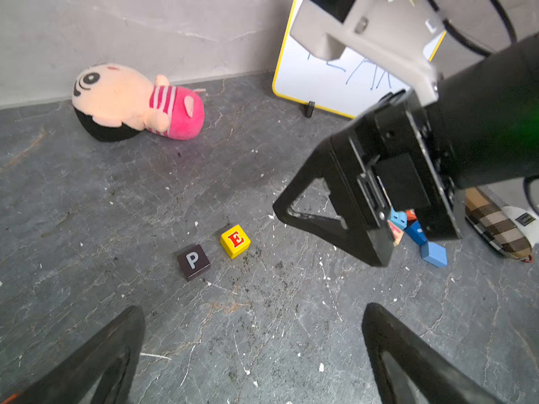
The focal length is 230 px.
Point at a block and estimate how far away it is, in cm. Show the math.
Location: (235, 240)
Edge pixels: (227, 230), (242, 252)
Apparent span = sqrt((242 - 227)^2 + (252 - 230)^2) = 27 px
Real span: about 3.2 cm
Depth = focal length * real span / apparent span = 230 * 3.2 / 27 = 27.3 cm
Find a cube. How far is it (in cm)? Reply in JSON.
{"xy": [433, 253], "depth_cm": 35.8}
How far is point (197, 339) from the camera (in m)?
0.241
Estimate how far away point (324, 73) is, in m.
0.475
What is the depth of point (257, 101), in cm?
50.0
